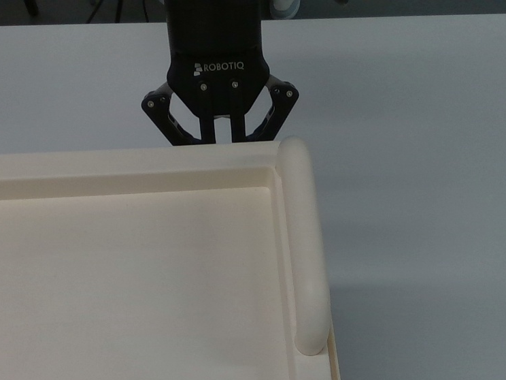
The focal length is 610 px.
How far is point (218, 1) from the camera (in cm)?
44.3
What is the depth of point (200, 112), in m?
0.49
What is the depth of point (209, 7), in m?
0.44
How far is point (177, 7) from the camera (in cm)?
45.2
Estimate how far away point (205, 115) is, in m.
0.49
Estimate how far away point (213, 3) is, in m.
0.44
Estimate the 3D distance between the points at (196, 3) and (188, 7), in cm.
0.7
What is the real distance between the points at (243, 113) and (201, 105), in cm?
3.5
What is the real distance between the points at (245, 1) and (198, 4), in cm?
3.6
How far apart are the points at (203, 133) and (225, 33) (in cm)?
8.5
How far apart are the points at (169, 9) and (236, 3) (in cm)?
5.4
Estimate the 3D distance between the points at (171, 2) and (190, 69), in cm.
5.3
